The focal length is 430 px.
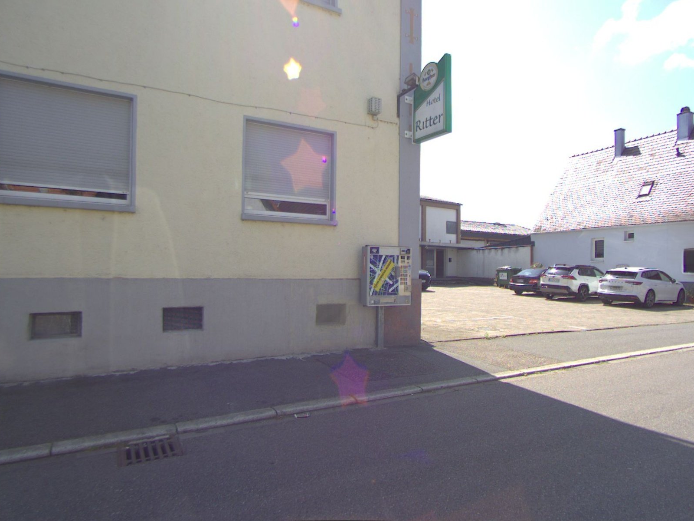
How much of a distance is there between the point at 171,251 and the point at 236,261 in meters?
0.99

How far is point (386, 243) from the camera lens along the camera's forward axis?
8.09 m

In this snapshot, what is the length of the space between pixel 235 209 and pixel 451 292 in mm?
15736

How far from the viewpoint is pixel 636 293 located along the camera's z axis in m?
17.5

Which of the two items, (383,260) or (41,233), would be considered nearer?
(41,233)

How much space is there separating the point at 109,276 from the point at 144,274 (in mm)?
440

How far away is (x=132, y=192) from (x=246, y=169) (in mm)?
1745

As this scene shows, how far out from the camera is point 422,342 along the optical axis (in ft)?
27.2

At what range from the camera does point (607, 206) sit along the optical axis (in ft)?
80.8

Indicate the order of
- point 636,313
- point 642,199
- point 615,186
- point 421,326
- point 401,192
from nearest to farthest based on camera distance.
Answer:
point 401,192, point 421,326, point 636,313, point 642,199, point 615,186

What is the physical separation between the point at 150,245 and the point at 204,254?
0.75 metres

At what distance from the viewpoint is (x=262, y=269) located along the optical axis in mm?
6984

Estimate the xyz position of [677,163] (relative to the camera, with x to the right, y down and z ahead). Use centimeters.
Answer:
(1750, -491, 2275)

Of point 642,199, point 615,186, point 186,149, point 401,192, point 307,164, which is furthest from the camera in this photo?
point 615,186

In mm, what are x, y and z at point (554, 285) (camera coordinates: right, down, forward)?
(9692, 1144, 20031)

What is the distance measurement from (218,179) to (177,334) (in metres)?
2.34

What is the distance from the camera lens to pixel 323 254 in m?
7.47

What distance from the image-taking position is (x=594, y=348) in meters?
8.20

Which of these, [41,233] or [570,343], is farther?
[570,343]

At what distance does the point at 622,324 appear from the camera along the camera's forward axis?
11.6m

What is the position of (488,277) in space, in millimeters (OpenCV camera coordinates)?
(10243, 1173, 31040)

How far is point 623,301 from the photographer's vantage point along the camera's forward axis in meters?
18.7

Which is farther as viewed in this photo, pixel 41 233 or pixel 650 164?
pixel 650 164
